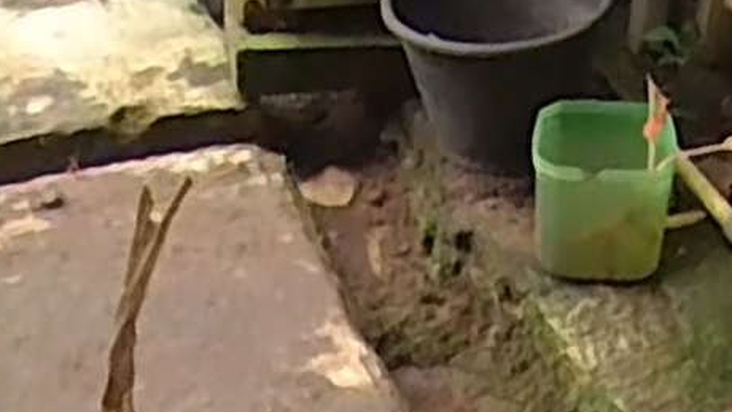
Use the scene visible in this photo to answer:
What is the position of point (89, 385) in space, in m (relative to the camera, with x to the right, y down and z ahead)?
(-0.277, 0.180, 1.213)

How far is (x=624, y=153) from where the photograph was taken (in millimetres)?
1397

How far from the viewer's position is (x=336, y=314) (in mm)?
1305

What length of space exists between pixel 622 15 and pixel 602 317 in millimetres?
585

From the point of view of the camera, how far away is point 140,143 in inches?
66.54

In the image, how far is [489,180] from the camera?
155.3 cm

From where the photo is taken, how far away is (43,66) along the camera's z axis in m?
1.779

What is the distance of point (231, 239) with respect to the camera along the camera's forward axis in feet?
4.677

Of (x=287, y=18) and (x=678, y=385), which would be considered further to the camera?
(x=287, y=18)

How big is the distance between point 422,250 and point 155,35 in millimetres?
585

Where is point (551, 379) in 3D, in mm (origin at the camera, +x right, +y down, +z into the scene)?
(208, 195, 1339)

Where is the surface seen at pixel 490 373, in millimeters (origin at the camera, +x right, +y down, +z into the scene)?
(153, 205, 1461)

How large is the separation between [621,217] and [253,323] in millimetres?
424

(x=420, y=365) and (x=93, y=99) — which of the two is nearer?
(x=420, y=365)

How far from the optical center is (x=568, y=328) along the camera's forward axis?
131.9 centimetres

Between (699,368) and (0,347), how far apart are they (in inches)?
28.83

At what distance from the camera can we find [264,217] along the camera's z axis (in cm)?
145.7

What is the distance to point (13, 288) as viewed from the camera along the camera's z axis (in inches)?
53.88

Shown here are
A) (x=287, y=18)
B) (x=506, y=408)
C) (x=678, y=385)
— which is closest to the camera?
(x=678, y=385)

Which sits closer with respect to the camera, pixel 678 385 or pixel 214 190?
pixel 678 385

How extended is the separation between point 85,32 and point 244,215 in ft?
1.861

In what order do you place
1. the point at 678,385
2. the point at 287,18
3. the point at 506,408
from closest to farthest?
the point at 678,385, the point at 506,408, the point at 287,18

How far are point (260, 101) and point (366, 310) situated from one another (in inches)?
14.43
